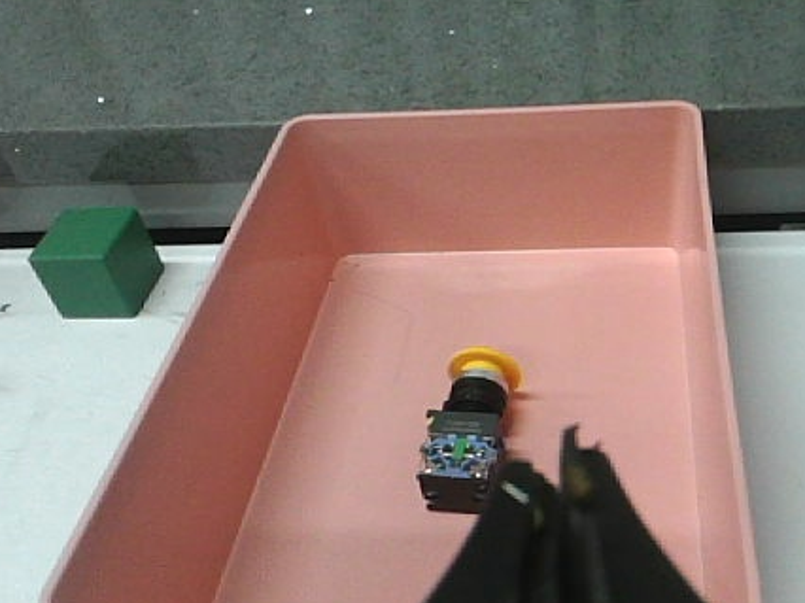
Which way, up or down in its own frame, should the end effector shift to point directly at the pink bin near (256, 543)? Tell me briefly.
Go down.
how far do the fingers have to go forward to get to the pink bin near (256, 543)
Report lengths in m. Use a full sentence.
Only counting the approach direction, the pink bin near (256, 543) is forward of the fingertip plane by 0.275 m.
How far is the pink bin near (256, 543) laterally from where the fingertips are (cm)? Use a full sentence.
The left/right displacement of the pink bin near (256, 543) relative to the tool tip is 14.0 cm left.
